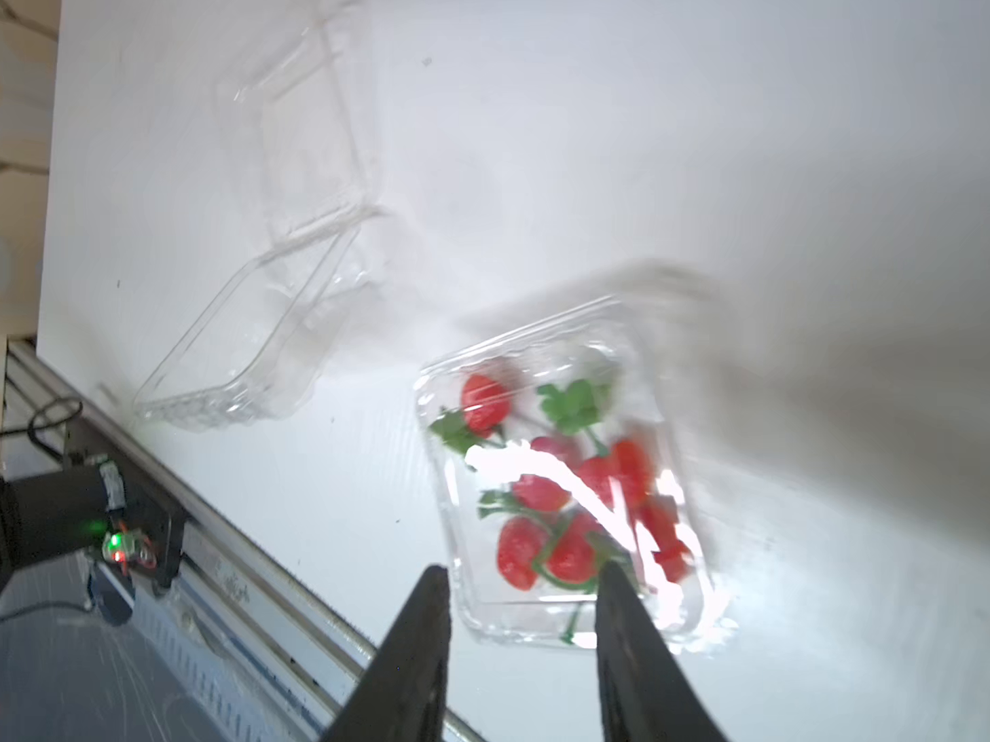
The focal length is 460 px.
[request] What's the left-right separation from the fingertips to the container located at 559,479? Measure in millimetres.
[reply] 21 millimetres right.
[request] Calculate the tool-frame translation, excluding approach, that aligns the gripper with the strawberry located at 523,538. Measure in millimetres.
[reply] 7 millimetres right, 74 millimetres down.
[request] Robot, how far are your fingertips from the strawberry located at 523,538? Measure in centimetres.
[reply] 10.8 centimetres.
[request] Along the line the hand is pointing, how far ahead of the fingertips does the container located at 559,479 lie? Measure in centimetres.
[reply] 8.3 centimetres.
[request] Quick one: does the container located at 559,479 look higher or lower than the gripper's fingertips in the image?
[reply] Higher.
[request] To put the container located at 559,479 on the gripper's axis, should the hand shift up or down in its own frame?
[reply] Down.
